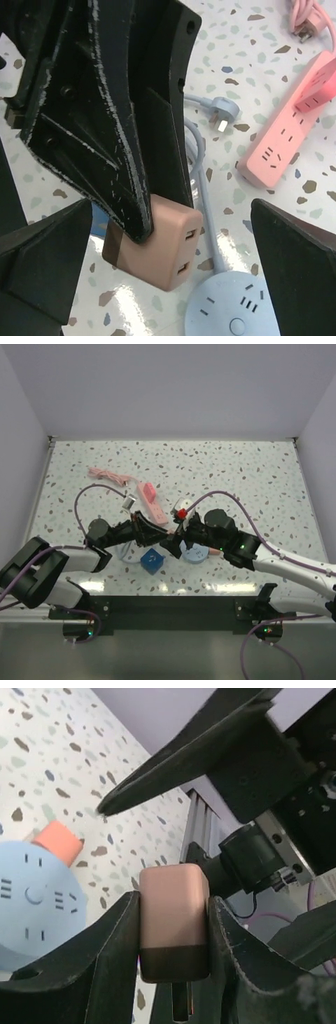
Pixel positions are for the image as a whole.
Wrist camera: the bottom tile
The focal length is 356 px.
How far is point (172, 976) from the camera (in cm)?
13.0
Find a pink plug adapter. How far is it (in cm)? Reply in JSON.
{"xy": [174, 925], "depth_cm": 13.4}
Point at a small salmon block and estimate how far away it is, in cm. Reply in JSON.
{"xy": [59, 842], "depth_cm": 33.1}
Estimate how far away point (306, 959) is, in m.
0.136
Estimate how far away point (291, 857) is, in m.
0.191
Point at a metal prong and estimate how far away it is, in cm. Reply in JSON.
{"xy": [180, 998], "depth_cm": 13.8}
